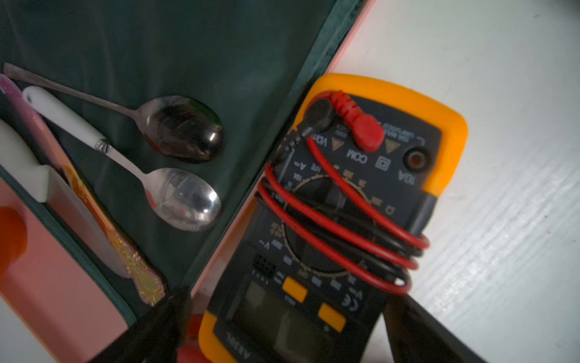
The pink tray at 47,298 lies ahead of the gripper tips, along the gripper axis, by 56 millimeters.
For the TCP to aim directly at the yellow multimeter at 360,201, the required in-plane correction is 27 millimeters right and 47 millimeters up.
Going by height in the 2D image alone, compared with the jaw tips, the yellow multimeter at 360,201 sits higher.
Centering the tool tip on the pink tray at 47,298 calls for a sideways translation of 218 millimeters left.
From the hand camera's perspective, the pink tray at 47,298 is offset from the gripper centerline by 88 millimeters down.
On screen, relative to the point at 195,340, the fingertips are higher.
